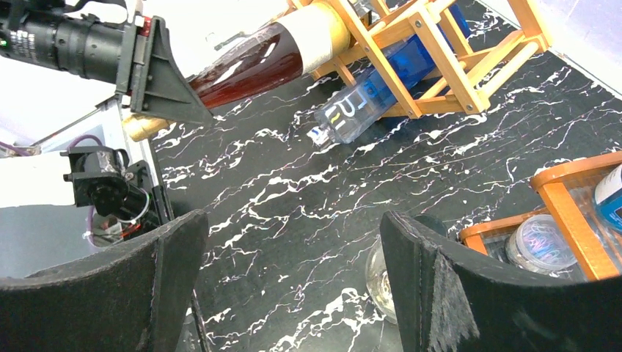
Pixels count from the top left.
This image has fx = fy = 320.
If the white label seen at (601, 194) is the target, which direction of camera turn would correct the aim, right or left?
[a] left [b] right

b

Swinging the camera right or left: which one points it more at the white label seen at (601, 194)?
[a] left [b] right

b

